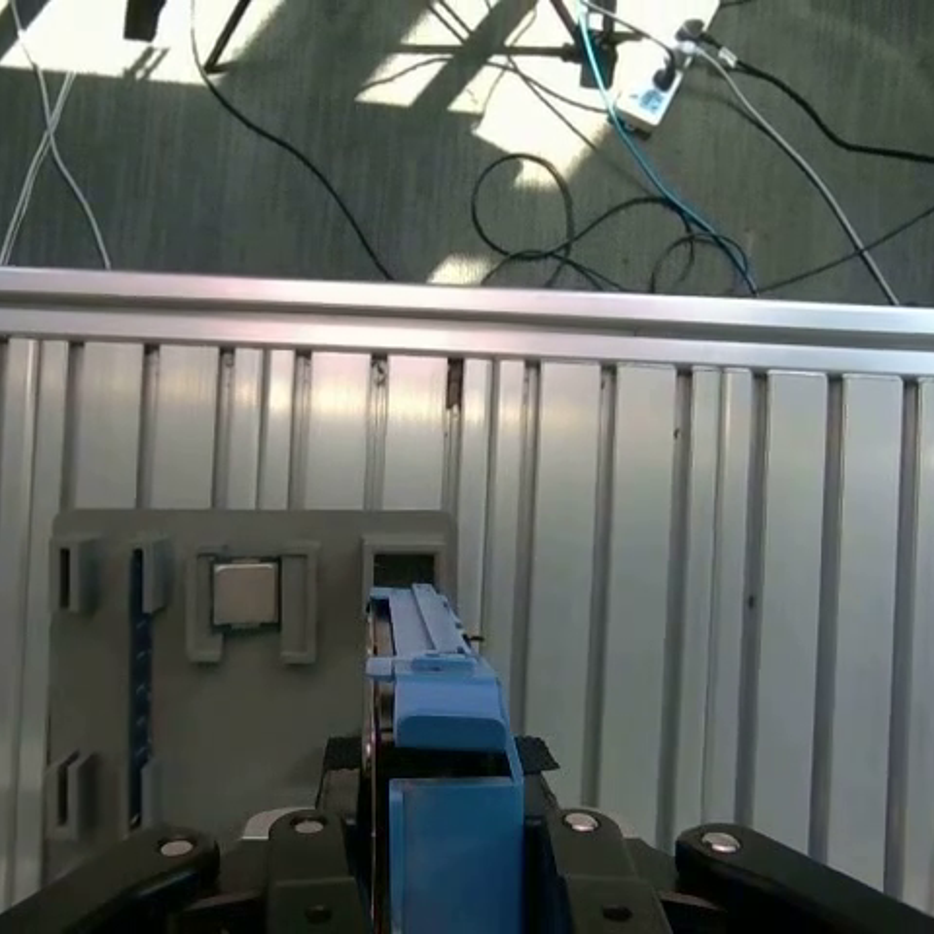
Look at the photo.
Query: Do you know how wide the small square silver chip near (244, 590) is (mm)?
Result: 32
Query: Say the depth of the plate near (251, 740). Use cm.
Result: 39
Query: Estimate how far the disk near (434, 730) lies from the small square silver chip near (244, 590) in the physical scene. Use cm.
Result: 27
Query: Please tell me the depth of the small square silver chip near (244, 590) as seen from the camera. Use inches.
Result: 15
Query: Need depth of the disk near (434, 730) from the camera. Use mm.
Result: 128
